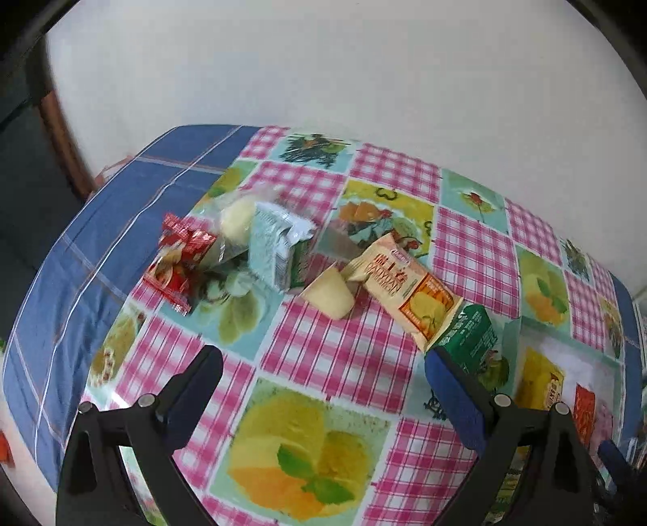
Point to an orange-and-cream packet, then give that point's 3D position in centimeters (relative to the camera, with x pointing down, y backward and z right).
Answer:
[409, 289], at (1.0, -20.1, 7.3)

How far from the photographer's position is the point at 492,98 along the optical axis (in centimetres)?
21.1

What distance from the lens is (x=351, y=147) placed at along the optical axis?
1.089 ft

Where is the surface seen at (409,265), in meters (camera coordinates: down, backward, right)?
(-0.011, -0.206, 0.076)

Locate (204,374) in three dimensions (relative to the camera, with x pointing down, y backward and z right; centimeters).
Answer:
(3.8, -8.5, -4.6)

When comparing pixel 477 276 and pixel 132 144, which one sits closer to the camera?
pixel 477 276

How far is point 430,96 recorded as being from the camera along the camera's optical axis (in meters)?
0.252

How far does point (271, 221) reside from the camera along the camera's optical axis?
7.48 inches

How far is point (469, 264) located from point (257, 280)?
0.230m

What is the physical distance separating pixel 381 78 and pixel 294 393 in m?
0.393

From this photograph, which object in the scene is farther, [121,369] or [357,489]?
[121,369]

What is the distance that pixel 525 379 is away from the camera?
17.8cm

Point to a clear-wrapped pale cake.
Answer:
[238, 221]

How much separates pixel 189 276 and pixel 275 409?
0.142 metres

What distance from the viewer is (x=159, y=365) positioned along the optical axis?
0.181 meters

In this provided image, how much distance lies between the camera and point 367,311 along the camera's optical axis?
0.222 metres

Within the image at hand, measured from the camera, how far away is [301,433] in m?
0.164

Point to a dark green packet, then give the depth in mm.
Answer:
[469,336], 174 mm

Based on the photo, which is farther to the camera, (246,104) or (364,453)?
(246,104)

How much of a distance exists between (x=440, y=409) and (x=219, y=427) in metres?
0.185

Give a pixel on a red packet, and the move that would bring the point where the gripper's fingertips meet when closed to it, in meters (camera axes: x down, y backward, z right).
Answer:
(177, 259), offset (-0.052, -0.063, -0.128)

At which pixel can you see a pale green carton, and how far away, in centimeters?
(275, 251), 19.2 centimeters
